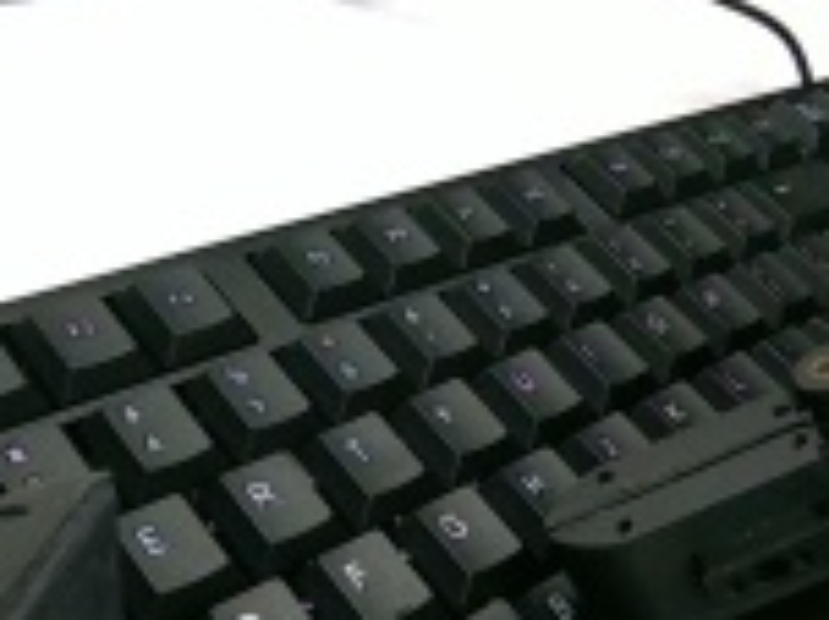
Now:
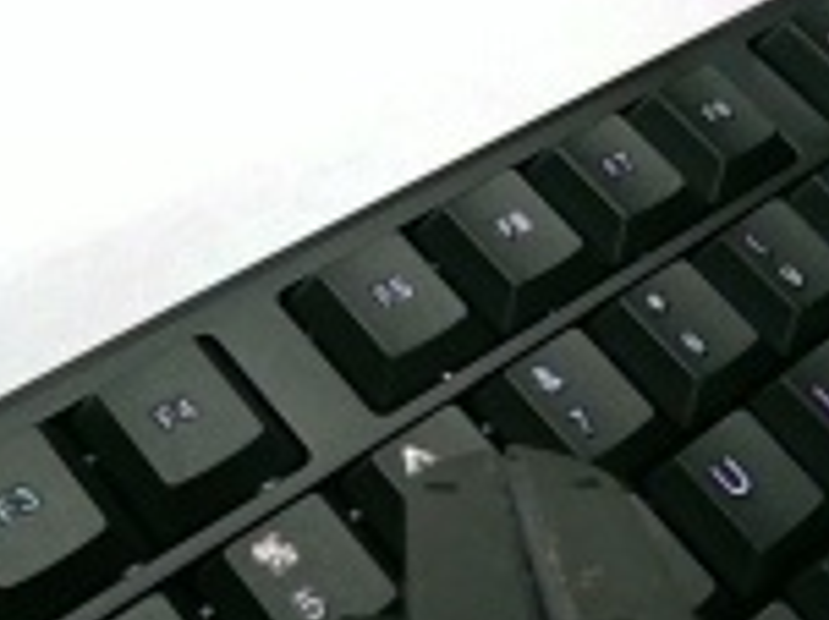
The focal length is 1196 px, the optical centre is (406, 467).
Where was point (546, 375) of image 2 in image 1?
[413, 315]
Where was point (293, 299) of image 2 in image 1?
[256, 258]
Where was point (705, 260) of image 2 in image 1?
[520, 272]
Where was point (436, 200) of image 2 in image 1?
[351, 218]
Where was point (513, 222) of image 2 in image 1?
[396, 232]
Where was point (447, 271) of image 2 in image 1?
[353, 252]
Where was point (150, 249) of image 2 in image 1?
[157, 247]
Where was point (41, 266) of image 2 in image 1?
[84, 247]
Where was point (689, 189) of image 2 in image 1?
[511, 232]
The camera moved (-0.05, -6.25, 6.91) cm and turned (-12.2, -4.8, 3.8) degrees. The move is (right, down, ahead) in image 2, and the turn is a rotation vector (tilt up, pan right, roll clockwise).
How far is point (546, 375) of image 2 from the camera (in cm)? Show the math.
In image 1: (413, 315)
Lens distortion: small
With the camera's turn undone = (413, 315) rotated by (12.2, 4.8, -3.8) degrees = (497, 40)
Parallax in y = 40 - 375 = -335 px
Pixels from centre = 40 - 467 = -427 px
Depth = (focal length * move down - pixels from centre * move ahead) / parallax = (1196 * (-6.25) - (-427) * 6.91) / (-335) = (-7475 - (-2950.57)) / (-335) = -4524.43 / (-335) = 13.5 cm
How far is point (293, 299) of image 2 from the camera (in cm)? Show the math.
In image 1: (256, 258)
Lens distortion: small
With the camera's turn undone = (256, 258) rotated by (12.2, 4.8, -3.8) degrees = (328, -8)
Parallax in y = -8 - 299 = -307 px
Pixels from centre = -8 - 467 = -475 px
Depth = (focal length * move down - pixels from centre * move ahead) / parallax = (1196 * (-6.25) - (-475) * 6.91) / (-307) = (-7475 - (-3282.25)) / (-307) = -4192.75 / (-307) = 13.7 cm
